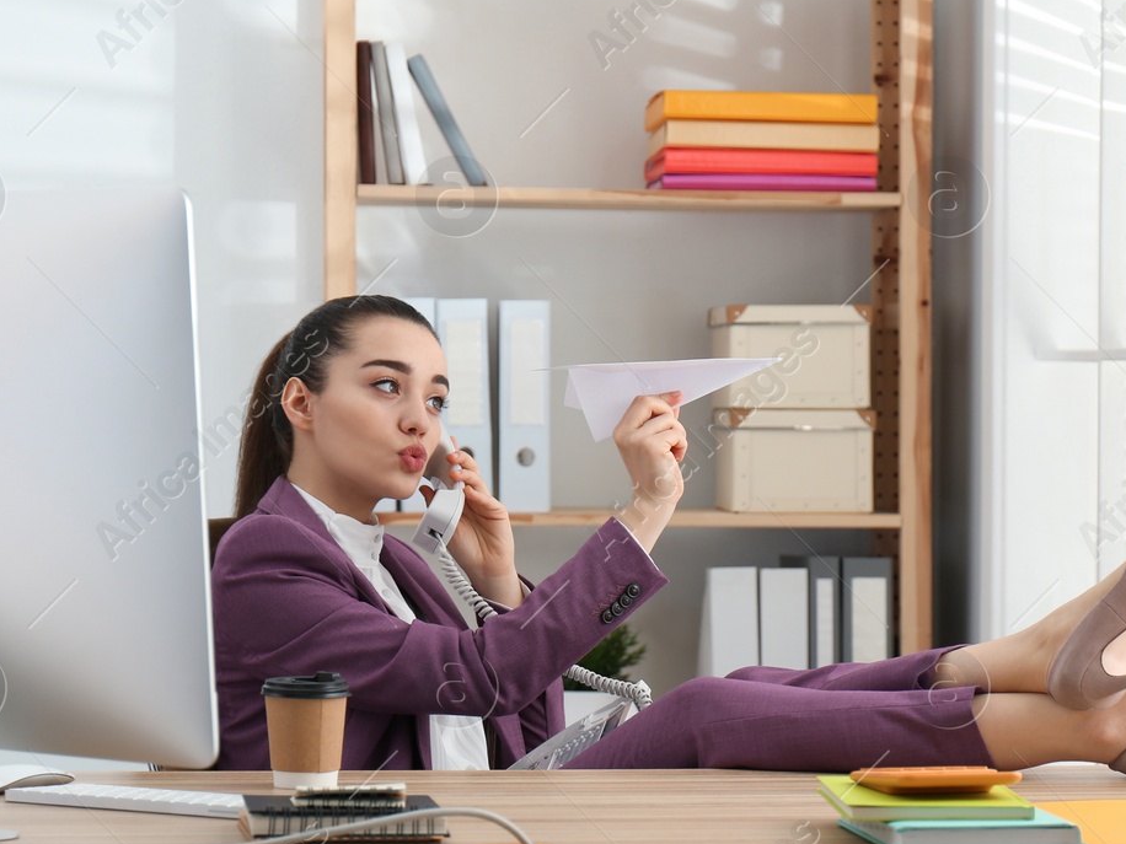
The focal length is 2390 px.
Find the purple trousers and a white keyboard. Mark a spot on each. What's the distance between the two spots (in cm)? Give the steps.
Purple trousers: at (800, 720), depth ≈ 240.9 cm
White keyboard: at (133, 799), depth ≈ 215.4 cm
Gap in the image plane ≈ 61.2 cm
Depth gap = 240.9 − 215.4 = 25.5 cm
Total distance = √(gap in the image plane² + depth gap²) = √(61.2² + 25.5²) = 66.3 cm
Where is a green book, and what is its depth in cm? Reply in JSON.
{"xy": [971, 836], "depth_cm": 196.0}
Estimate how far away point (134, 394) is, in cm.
188.7
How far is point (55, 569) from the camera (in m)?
1.913
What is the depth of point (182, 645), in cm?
192.7
